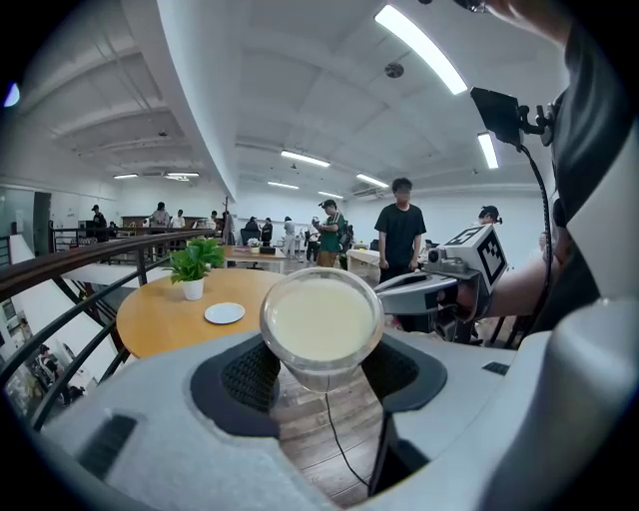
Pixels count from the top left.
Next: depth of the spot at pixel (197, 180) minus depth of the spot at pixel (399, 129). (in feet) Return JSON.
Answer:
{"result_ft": 6.4}
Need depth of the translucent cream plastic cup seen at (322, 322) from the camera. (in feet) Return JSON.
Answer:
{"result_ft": 0.2}
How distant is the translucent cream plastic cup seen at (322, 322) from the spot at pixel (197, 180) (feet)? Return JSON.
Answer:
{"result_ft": 23.1}
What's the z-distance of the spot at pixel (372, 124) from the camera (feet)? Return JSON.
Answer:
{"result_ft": 8.4}
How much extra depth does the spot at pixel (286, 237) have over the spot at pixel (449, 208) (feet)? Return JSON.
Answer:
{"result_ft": 6.3}
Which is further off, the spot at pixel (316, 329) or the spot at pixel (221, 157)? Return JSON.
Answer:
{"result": "spot at pixel (221, 157)"}
